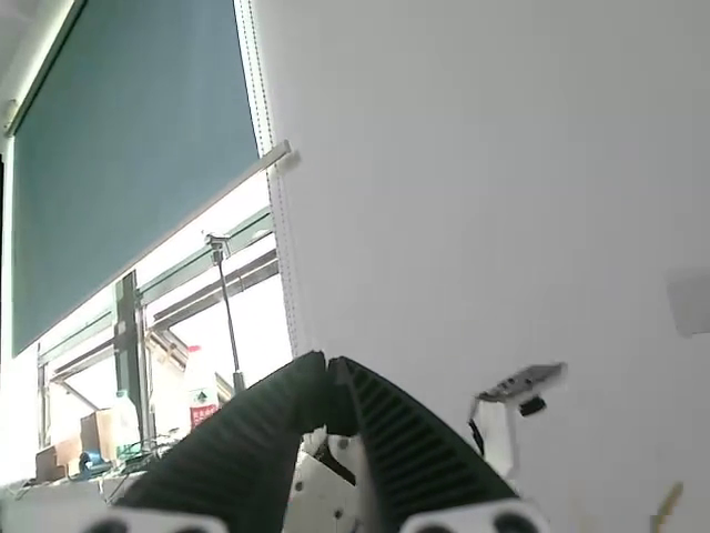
i need the depth for the spot at pixel <130, 159> 1.39 m
Who's closer to the camera, the spot at pixel <626, 111> or the spot at pixel <85, 174>? the spot at pixel <626, 111>
the spot at pixel <92, 152> or the spot at pixel <226, 21> nearer to camera the spot at pixel <226, 21>
In terms of distance to the camera, which is greater: the spot at pixel <368, 339> or the spot at pixel <63, 465>? the spot at pixel <63, 465>
How far apart are the spot at pixel <626, 111> and the spot at pixel <85, 174> in real space, point to point? 1.54 m
How far is the spot at pixel <63, 465> to the spot at pixel <226, 21>? 1.36 m
